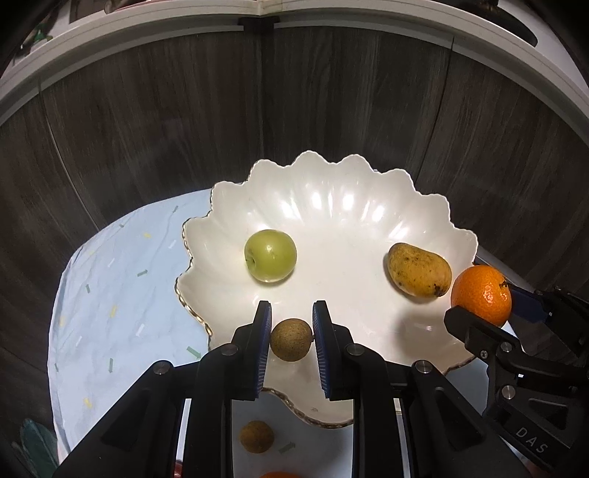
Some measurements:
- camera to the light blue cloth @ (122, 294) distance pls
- about 8.0 inches
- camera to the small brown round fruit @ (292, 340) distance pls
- about 4.2 inches
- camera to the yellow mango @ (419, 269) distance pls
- about 7.4 inches
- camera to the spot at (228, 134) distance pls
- about 17.6 inches
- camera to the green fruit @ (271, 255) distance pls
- about 7.5 inches
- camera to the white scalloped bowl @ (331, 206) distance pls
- about 11.0 inches
